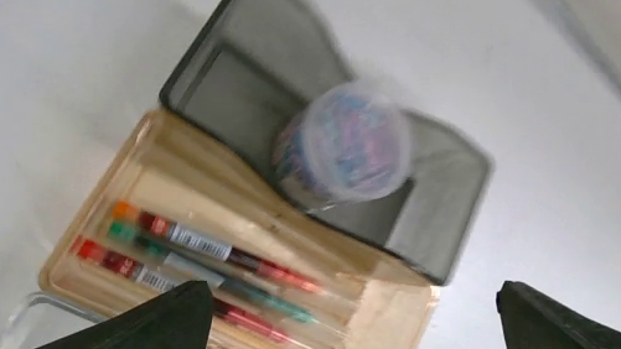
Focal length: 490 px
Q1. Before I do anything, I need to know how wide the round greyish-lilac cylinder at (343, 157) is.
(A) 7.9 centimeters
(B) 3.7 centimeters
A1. A

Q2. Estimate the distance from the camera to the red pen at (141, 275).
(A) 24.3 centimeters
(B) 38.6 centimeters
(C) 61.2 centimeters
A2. A

